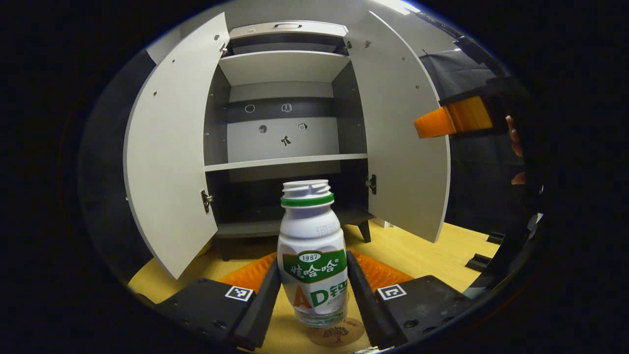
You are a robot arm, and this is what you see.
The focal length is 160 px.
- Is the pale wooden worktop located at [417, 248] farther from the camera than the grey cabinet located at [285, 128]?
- no
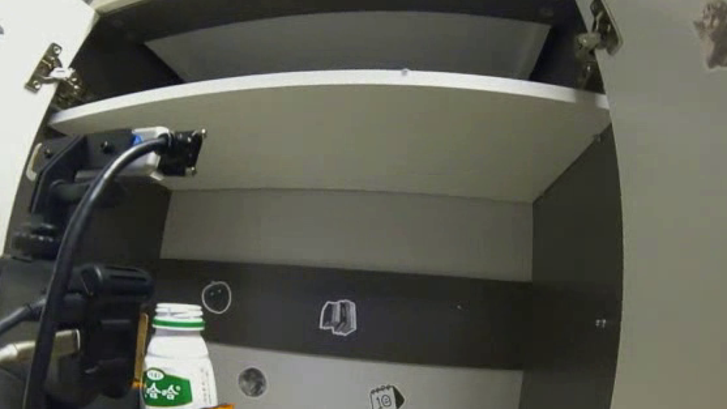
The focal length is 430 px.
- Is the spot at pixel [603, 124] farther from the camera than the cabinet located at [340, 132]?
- no
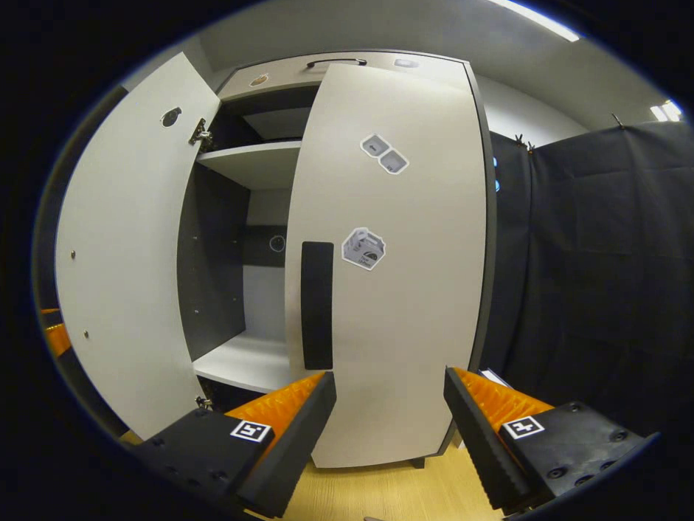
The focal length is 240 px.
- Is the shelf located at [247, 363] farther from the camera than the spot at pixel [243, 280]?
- no
